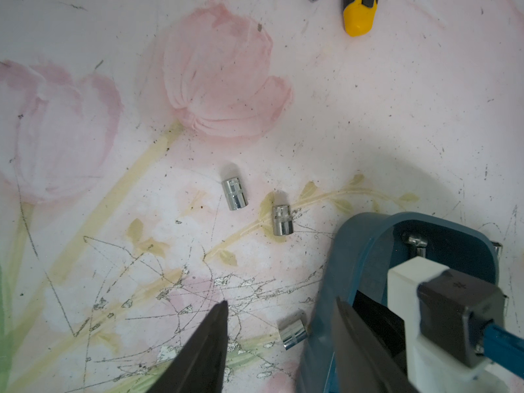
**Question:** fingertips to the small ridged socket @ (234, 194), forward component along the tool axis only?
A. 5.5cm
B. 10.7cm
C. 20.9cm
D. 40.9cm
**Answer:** B.

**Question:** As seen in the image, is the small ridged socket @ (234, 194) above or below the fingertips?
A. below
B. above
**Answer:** B.

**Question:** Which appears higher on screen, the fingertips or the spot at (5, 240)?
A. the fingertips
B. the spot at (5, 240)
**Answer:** B.

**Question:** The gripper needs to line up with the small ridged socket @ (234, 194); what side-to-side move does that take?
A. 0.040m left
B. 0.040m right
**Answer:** A.

